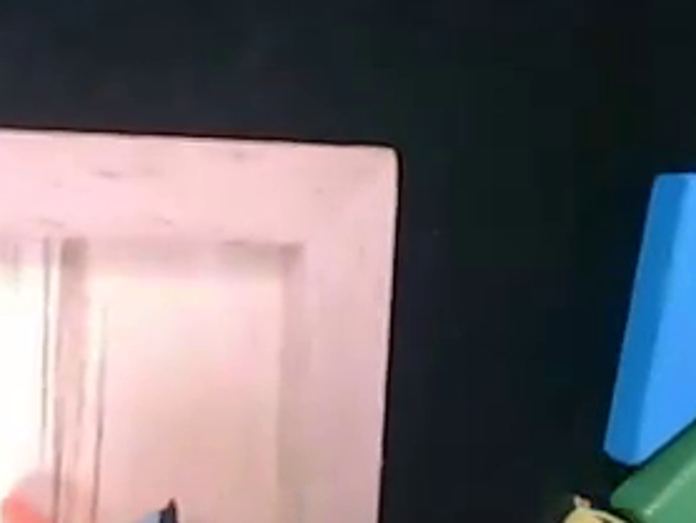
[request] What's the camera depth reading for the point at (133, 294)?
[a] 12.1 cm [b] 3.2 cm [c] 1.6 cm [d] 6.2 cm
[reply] a
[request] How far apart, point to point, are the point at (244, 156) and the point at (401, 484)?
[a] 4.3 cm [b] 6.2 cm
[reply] a
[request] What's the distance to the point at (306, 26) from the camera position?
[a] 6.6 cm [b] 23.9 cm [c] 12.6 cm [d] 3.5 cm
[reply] c
